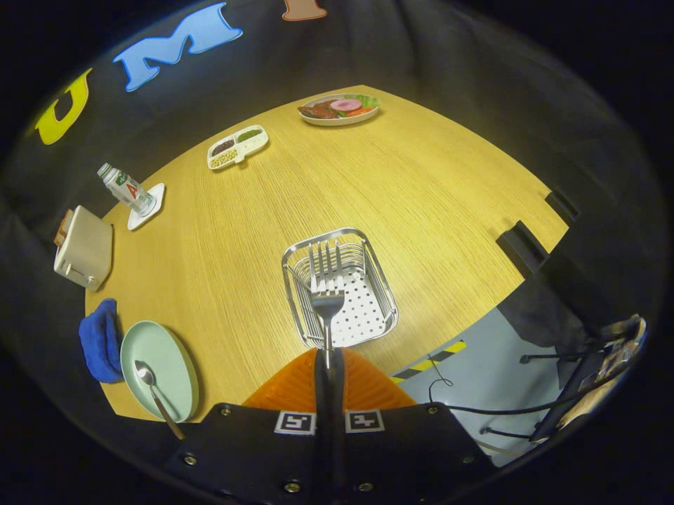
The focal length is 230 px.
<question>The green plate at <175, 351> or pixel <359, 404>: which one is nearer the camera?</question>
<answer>pixel <359, 404></answer>
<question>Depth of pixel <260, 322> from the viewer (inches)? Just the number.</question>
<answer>10.4</answer>
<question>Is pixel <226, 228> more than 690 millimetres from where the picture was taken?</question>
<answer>No.</answer>
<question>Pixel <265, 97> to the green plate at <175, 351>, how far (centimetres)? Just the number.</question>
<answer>80.2</answer>
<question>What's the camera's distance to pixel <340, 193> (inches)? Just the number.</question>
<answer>13.6</answer>
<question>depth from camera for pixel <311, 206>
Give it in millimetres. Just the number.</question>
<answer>342</answer>
